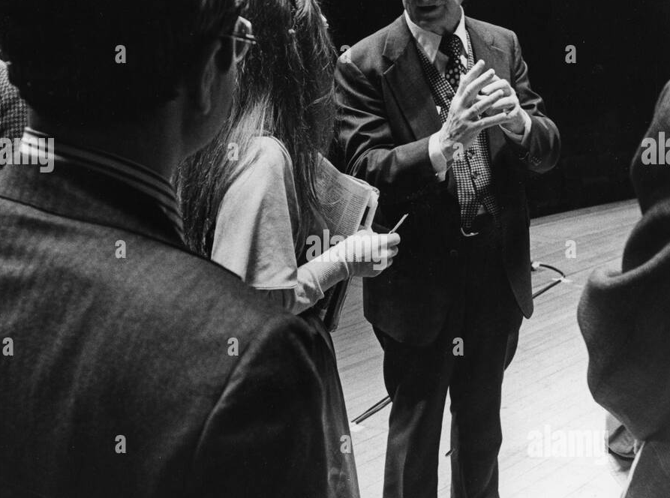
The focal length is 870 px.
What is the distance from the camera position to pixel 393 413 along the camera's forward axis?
8.44 ft

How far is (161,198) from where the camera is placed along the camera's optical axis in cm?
90

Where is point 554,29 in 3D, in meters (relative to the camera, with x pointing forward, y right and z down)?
(3.54, 0.89, -0.89)

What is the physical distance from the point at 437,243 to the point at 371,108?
414 mm

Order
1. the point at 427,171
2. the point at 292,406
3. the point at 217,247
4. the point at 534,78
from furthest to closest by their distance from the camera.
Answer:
the point at 534,78 → the point at 427,171 → the point at 217,247 → the point at 292,406

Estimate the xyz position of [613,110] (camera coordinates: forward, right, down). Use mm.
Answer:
(3449, 1104, -548)

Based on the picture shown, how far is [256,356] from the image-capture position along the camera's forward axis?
763mm

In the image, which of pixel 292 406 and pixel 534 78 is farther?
pixel 534 78

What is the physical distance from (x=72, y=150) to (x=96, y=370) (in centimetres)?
23

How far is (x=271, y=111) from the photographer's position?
1.76 meters

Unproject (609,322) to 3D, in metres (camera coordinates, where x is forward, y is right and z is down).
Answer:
(1.29, 0.41, 0.11)

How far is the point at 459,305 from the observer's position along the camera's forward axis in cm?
245

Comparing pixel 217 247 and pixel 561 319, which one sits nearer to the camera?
pixel 217 247

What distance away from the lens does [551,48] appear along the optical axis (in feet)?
12.0

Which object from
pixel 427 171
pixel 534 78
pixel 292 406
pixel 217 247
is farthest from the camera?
pixel 534 78

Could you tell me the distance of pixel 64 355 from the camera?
84 centimetres

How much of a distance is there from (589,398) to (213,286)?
3.07 meters

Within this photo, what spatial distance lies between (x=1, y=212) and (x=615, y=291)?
83 cm

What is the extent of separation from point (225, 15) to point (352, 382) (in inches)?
119

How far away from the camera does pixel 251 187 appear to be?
5.31 feet

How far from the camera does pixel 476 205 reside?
94.7 inches

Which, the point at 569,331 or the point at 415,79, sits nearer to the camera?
the point at 415,79

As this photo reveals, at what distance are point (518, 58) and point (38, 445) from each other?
1935 mm
